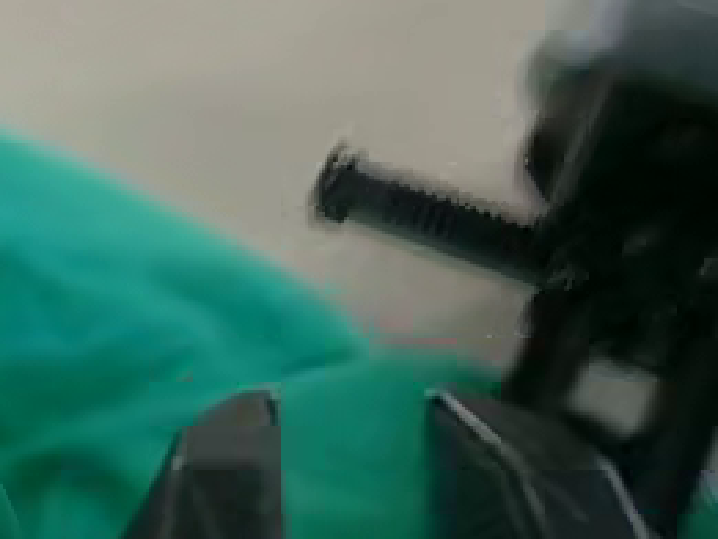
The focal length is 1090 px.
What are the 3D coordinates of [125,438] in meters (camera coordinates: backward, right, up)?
(-0.155, -0.034, -0.025)

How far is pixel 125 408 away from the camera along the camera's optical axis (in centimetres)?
15.9

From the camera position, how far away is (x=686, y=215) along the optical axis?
0.150 meters

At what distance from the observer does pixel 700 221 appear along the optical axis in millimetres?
150

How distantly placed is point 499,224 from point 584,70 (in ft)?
0.116

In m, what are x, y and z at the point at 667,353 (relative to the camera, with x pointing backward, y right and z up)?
(-0.154, 0.042, -0.012)

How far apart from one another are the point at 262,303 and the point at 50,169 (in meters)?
0.045

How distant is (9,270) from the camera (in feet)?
0.530

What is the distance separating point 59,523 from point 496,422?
3.16 inches

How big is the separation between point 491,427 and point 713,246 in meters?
0.074

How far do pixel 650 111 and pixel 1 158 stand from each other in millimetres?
105

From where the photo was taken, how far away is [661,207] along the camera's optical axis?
0.496 ft

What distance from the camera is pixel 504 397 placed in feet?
0.544

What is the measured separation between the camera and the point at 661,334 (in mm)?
154

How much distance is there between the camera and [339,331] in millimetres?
186

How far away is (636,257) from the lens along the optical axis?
0.500 ft

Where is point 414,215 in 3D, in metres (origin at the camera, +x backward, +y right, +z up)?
(-0.178, 0.008, 0.009)
